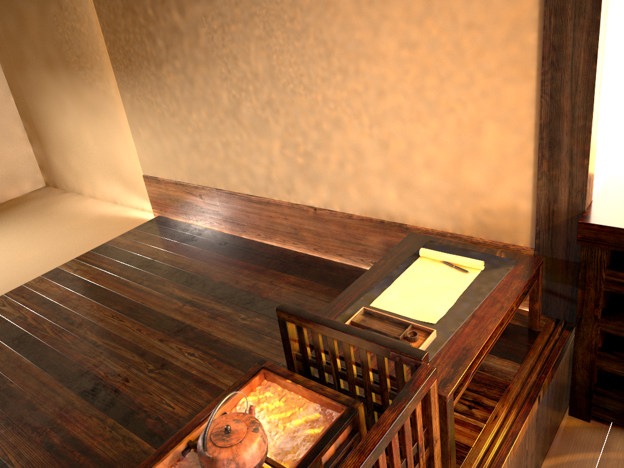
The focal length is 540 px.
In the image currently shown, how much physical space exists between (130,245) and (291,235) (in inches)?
46.5

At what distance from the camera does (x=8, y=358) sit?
265 cm

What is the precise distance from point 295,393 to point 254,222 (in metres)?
1.71

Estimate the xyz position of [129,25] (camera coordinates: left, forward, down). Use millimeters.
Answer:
(1133, 3354, -1195)

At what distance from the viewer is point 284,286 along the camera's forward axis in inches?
114

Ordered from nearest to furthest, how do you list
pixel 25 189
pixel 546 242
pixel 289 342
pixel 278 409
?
pixel 278 409 < pixel 289 342 < pixel 546 242 < pixel 25 189

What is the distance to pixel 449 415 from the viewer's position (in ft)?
5.28

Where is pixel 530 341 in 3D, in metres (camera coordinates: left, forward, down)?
(-0.90, 2.23, 0.51)

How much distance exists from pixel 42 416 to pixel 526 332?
2.06 metres

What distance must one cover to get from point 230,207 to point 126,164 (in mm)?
1208

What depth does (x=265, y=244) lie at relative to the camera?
338 cm

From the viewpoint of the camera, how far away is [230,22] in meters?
2.82

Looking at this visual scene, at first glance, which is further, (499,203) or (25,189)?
(25,189)

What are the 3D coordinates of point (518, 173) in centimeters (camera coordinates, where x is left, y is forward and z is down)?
(-84, 219, -18)

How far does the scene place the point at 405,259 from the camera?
2.31 meters

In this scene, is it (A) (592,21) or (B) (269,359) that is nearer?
(A) (592,21)

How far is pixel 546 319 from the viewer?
2.34 metres

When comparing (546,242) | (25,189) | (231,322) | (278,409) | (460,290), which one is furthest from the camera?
(25,189)

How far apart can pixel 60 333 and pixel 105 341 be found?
304 millimetres

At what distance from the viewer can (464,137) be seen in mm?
2274

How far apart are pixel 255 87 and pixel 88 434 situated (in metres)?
1.83

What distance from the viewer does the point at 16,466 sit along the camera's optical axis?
2.01 metres
